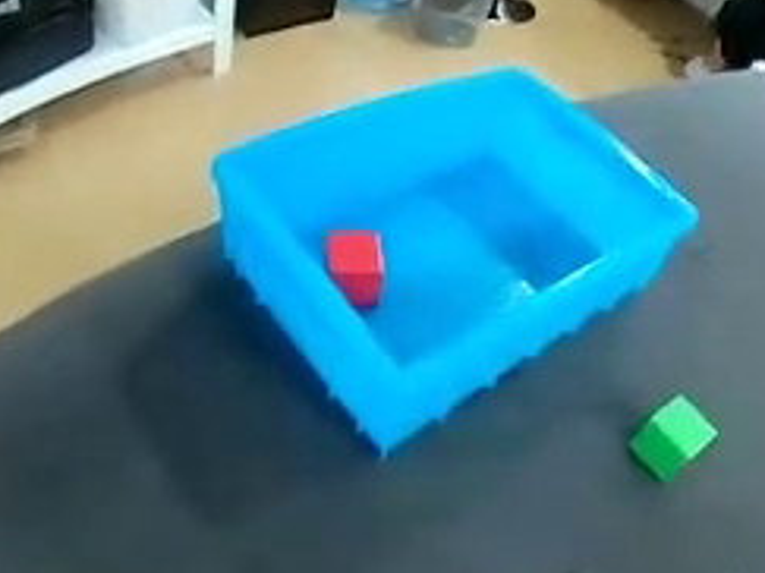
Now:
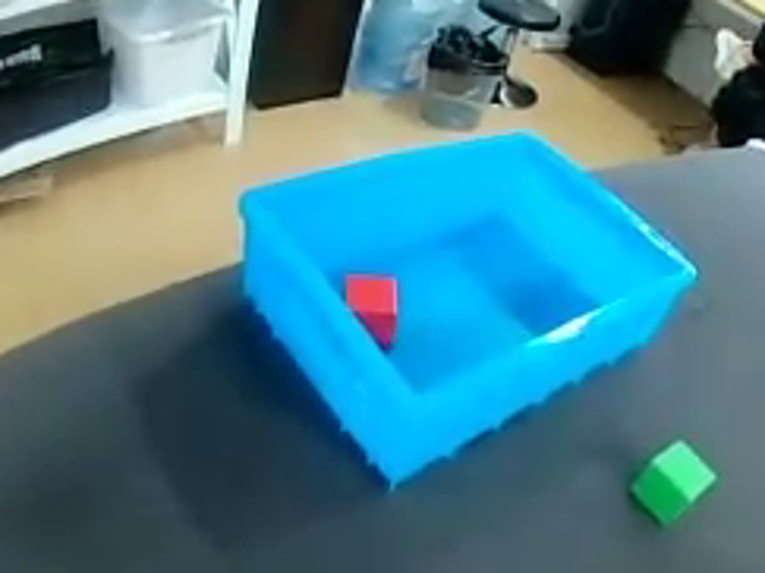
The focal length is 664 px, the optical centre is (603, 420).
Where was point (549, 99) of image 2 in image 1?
[548, 13]
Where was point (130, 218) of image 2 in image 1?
[120, 159]
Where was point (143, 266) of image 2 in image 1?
[134, 206]
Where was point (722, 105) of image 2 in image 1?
[726, 20]
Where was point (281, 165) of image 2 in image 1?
[272, 93]
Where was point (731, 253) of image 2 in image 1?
[734, 188]
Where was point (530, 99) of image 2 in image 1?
[528, 13]
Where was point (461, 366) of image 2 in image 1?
[452, 320]
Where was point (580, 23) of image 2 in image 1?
out of view
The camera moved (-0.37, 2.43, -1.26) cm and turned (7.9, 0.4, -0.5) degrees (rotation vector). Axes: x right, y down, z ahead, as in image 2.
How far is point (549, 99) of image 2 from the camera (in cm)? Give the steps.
Same point in image 1: (548, 13)
Lens distortion: too large to triangulate
Depth by eye ≈ 234.9 cm
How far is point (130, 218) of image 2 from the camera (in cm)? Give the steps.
Same point in image 1: (120, 159)
Lens distortion: too large to triangulate
Depth by eye ≈ 121.3 cm
